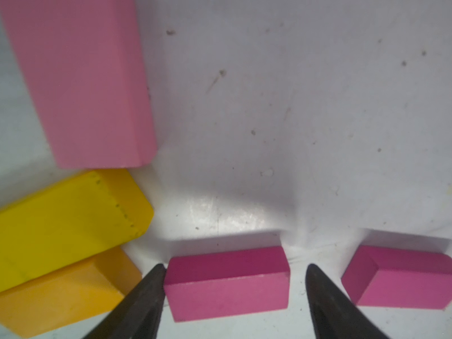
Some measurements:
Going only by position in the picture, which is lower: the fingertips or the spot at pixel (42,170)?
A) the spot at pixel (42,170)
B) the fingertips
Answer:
B
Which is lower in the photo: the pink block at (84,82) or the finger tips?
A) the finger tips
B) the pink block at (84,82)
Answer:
A
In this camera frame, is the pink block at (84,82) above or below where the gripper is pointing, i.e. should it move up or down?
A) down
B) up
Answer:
B
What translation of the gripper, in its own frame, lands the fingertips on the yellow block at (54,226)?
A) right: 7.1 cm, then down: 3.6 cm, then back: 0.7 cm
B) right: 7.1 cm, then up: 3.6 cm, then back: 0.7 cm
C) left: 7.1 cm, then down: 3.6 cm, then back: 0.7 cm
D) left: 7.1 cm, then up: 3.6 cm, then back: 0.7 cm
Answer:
D
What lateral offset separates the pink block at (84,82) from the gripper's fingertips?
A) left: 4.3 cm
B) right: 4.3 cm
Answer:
A
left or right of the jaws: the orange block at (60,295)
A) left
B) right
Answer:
A
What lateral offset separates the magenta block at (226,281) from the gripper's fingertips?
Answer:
left: 0.6 cm
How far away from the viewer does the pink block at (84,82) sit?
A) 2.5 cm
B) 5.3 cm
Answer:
B
